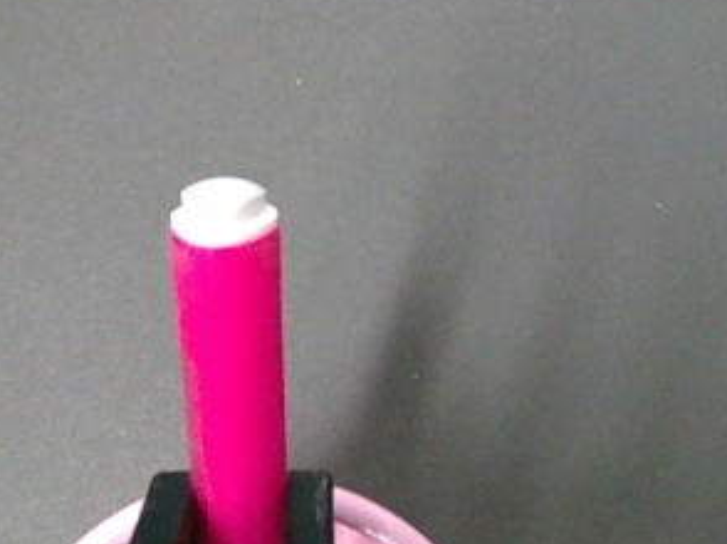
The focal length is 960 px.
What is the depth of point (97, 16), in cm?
28.8
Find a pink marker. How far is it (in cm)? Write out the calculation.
Position in the image: (228, 223)
Opposite edges: (191, 467), (285, 462)
Apparent size = √((285 − 191)² + (467 − 462)²) = 94 px
Actual size ≈ 1.4 cm
Distance from the camera = focal length × actual size ÷ apparent size = 960 × 1.4 ÷ 94 = 14.3 cm
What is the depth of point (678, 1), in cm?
28.2
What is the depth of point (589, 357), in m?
0.257
